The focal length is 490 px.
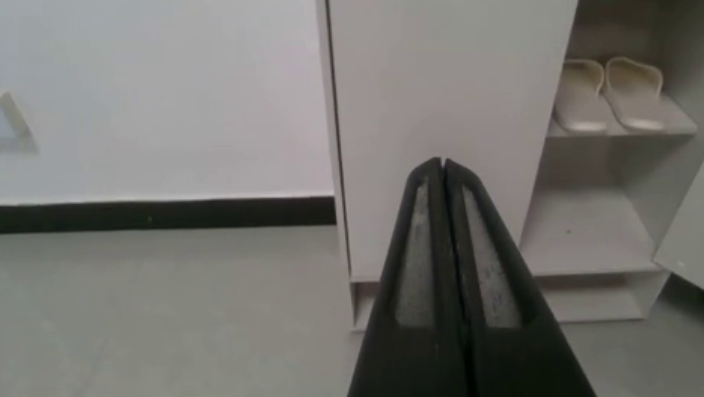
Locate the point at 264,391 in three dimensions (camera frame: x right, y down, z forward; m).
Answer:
(-0.126, 0.281, 0.733)

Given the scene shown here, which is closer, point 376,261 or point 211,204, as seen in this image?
point 376,261

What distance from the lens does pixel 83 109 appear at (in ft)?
2.702

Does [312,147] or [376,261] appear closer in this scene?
[376,261]

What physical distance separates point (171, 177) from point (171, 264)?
0.155 m

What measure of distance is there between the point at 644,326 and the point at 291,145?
0.659 metres

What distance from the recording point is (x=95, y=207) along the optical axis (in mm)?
940

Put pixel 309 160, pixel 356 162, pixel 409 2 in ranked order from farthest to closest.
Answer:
pixel 309 160, pixel 356 162, pixel 409 2

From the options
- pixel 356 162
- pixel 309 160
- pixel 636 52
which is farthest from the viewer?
pixel 309 160

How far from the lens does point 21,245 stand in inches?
38.26

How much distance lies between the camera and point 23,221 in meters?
0.965

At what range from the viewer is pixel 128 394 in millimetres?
747

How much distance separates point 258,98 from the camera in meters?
0.801

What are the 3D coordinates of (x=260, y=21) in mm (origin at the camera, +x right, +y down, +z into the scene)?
(-130, -252, 721)

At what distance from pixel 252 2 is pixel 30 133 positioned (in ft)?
1.456

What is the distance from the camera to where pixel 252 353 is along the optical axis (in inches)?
30.60

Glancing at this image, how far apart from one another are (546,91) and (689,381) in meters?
0.535

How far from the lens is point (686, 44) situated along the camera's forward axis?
617 mm

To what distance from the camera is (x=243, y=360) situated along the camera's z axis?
77.2 centimetres

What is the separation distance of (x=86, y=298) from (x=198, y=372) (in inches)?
10.26

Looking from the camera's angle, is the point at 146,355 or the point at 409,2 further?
the point at 146,355

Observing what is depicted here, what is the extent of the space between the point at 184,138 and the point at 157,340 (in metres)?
0.327

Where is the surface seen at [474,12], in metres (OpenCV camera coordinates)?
(0.112, -0.170, 0.443)
